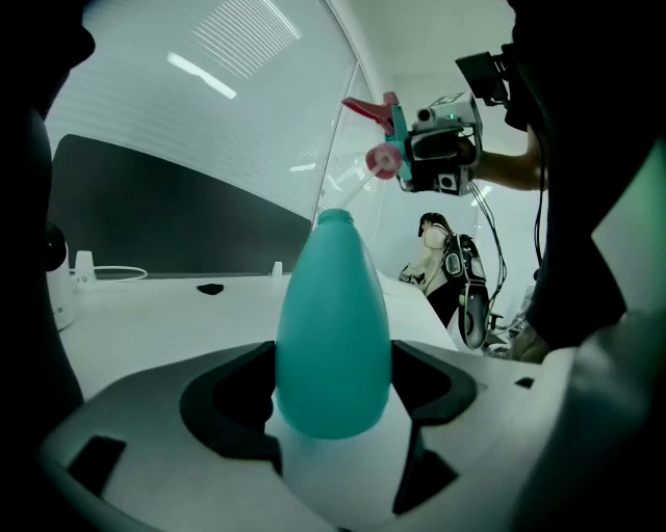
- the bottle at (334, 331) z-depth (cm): 6
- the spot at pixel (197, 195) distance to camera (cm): 28
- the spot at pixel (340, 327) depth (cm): 7
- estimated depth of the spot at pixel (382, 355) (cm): 7
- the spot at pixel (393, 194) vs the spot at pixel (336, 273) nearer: spot at pixel (336, 273)
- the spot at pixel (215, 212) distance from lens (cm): 33
